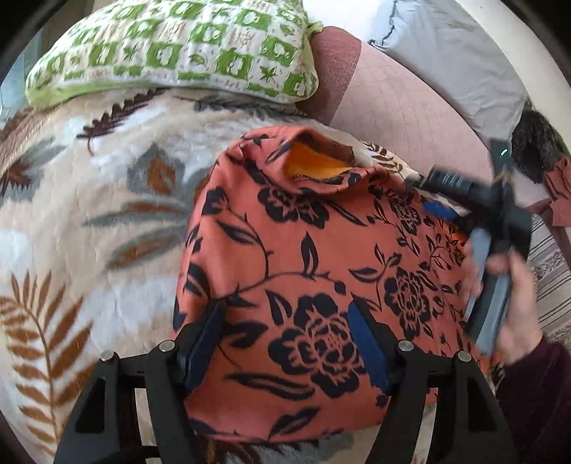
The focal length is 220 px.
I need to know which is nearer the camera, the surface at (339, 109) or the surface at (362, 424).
The surface at (362, 424)
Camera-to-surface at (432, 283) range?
Around 0.213 meters
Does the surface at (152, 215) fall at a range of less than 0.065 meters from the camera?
Nope
